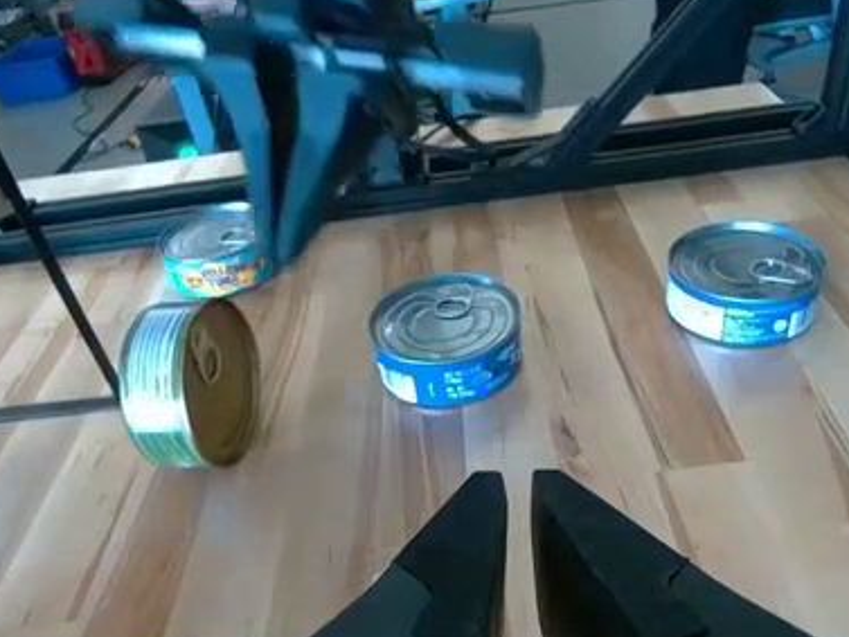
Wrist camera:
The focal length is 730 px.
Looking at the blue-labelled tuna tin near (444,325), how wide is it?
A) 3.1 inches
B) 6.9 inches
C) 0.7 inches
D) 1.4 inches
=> A) 3.1 inches
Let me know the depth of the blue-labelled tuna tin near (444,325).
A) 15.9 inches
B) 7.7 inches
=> A) 15.9 inches
